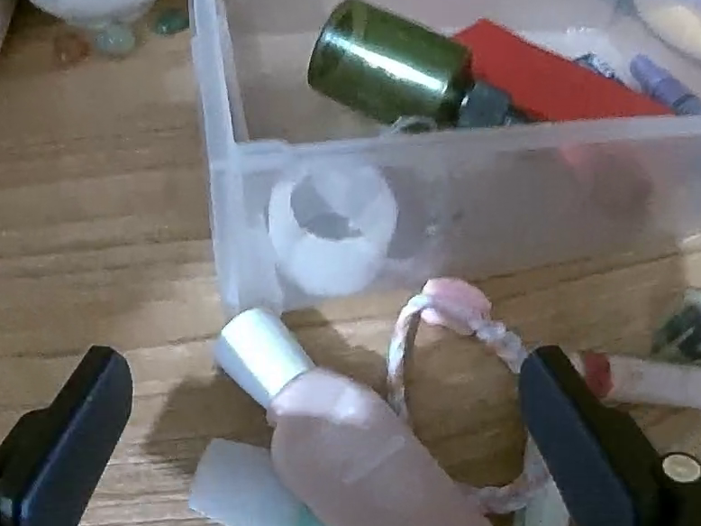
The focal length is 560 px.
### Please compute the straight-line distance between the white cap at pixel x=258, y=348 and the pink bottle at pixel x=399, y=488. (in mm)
51

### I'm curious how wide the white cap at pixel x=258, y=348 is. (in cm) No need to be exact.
2

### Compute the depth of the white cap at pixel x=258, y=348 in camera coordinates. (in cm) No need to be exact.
14

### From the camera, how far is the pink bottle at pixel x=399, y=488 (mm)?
119

